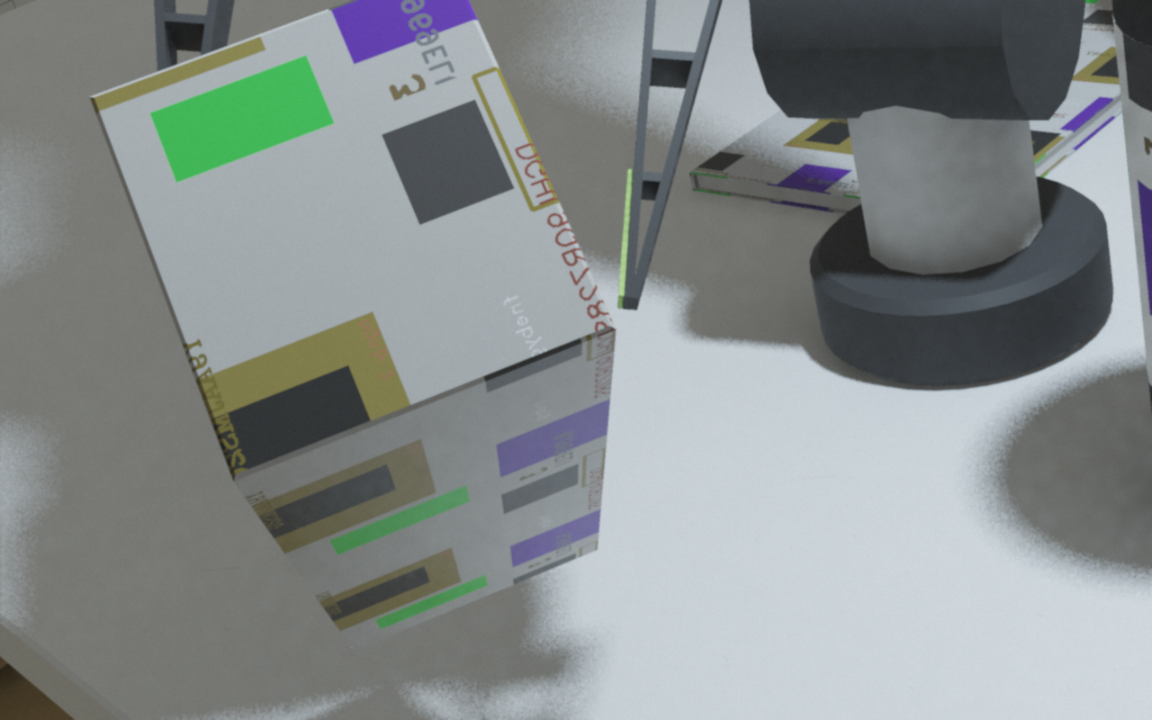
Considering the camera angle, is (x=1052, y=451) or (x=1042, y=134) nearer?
(x=1052, y=451)

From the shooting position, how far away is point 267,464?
0.309m

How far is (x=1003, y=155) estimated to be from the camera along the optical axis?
2.109 feet

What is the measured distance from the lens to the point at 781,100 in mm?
651

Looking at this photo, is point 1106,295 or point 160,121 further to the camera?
point 1106,295

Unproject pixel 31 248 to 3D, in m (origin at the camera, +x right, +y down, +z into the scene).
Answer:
(-0.289, -0.059, 0.988)

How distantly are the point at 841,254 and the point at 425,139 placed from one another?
38.5 cm

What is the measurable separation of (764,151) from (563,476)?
477 millimetres

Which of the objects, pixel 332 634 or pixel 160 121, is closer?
pixel 160 121

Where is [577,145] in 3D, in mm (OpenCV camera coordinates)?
(1, -108, 938)

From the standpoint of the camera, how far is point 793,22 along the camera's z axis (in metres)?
0.627

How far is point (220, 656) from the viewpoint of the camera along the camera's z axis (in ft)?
2.029

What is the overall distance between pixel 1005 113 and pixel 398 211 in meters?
0.346

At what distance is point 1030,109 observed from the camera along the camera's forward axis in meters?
0.615

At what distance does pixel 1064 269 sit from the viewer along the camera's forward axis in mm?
646

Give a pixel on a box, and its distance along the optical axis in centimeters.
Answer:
(376,304), 31.7 centimeters

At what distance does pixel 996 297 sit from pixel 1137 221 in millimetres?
112

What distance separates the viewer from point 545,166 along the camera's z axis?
0.924 m
